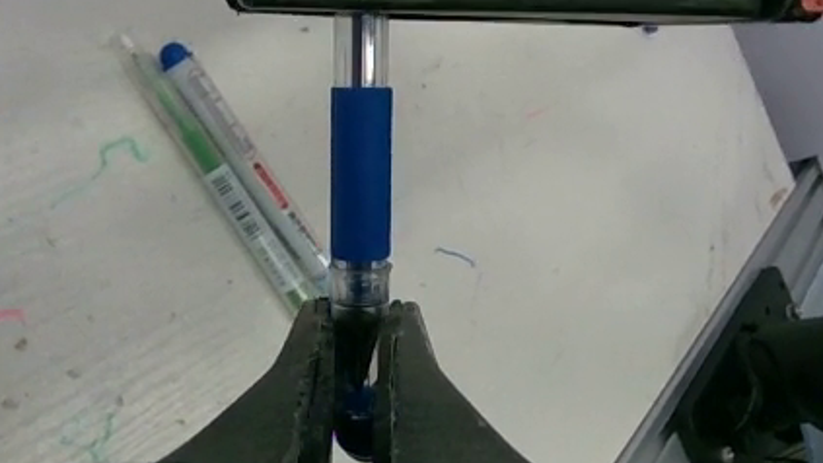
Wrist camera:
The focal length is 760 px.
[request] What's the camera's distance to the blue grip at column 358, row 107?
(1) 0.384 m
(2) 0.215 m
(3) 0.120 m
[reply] 3
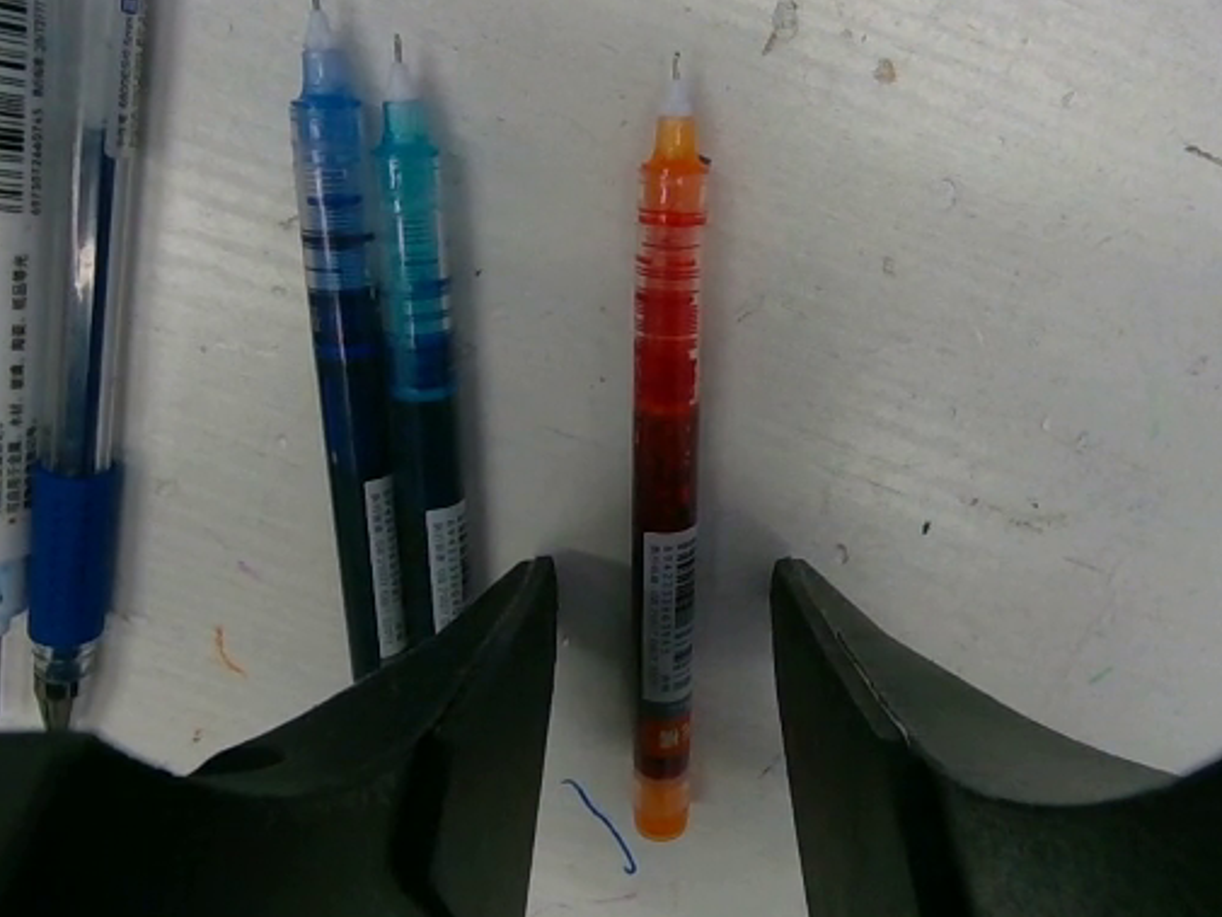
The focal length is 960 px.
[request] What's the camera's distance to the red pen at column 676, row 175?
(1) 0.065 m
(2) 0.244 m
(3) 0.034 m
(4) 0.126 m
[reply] 4
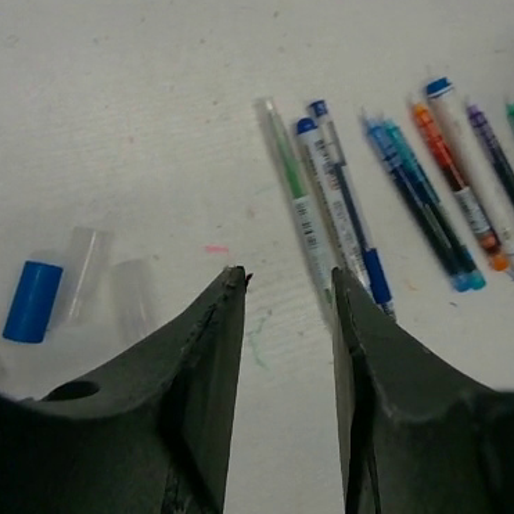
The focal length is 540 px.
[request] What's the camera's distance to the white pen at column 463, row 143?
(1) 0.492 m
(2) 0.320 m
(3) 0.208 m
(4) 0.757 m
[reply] 2
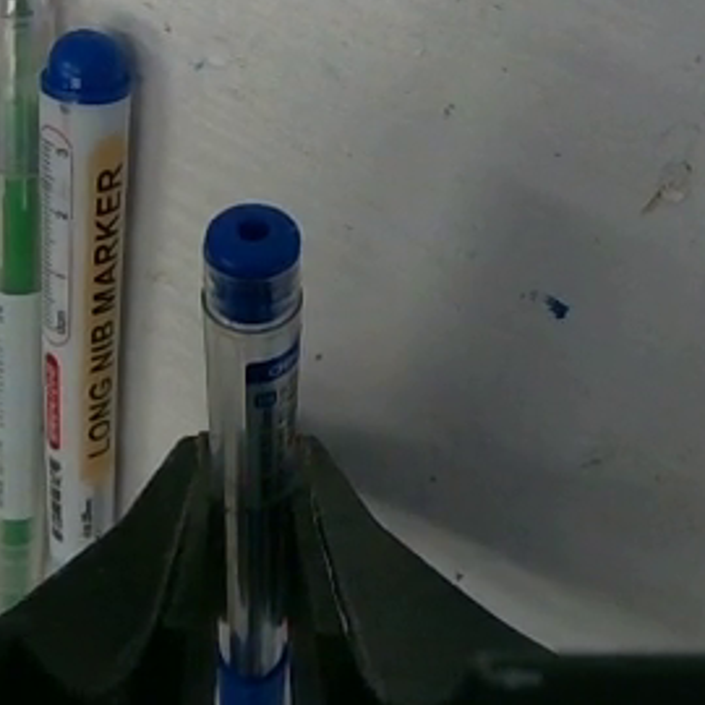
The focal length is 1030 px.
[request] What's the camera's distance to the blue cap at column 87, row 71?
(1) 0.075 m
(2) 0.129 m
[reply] 2
